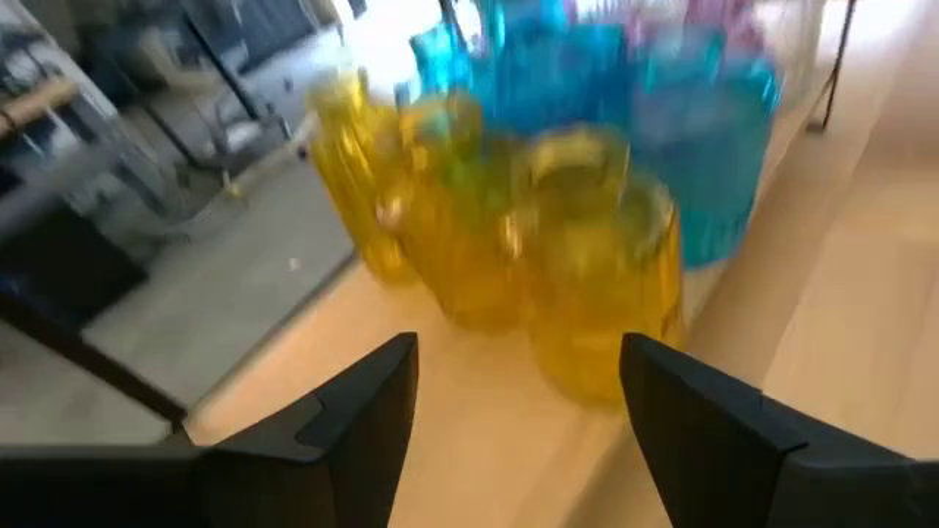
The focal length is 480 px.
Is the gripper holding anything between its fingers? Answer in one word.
No
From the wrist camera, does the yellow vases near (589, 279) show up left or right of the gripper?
right
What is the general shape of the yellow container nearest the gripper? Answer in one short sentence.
It is roughly cylindrical, like a jar.
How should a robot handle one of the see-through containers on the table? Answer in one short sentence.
Grip it gently around its sides, since it may be breakable.
